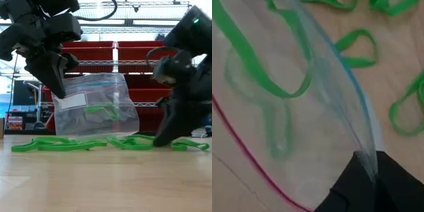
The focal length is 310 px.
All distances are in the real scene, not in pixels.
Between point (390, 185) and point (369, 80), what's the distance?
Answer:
Approx. 125 millimeters.
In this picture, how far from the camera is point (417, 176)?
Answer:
Approx. 182 millimeters.
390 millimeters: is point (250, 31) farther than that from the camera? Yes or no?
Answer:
No.
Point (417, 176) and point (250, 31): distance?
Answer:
Approx. 144 millimeters.
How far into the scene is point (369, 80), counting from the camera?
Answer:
Approx. 196 millimeters.
